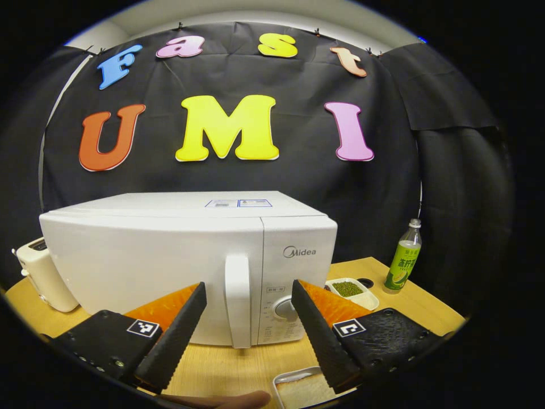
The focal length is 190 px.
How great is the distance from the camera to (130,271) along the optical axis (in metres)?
0.132

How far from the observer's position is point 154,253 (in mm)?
134

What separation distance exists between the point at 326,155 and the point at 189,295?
59.6 centimetres

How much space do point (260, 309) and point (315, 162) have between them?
52.6cm

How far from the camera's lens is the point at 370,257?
0.555 meters

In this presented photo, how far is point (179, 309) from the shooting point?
0.089 meters

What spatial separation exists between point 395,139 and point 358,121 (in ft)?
0.681

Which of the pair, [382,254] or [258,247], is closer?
[258,247]

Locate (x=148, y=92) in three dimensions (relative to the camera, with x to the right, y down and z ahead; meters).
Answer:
(-0.451, -0.496, 0.438)

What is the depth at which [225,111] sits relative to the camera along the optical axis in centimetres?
52.9

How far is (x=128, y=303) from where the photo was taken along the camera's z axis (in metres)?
0.138

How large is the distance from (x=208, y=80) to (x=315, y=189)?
24.02 inches

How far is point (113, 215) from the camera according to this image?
13.9 centimetres

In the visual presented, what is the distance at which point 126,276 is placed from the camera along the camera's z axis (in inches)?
5.20

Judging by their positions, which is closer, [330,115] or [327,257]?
[327,257]

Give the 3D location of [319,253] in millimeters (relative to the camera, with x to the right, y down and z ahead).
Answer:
(45, 52, 162)

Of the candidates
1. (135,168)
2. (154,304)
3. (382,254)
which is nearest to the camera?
(154,304)

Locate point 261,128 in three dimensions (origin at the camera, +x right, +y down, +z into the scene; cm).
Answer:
(-3.1, -28.4, 55.2)

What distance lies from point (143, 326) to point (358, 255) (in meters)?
0.739

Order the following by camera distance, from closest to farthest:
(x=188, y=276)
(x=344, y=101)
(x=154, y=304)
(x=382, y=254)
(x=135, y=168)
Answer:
(x=154, y=304), (x=188, y=276), (x=135, y=168), (x=344, y=101), (x=382, y=254)

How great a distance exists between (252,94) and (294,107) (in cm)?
16.0

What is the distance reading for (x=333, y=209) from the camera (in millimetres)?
601

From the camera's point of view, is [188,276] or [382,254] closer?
[188,276]
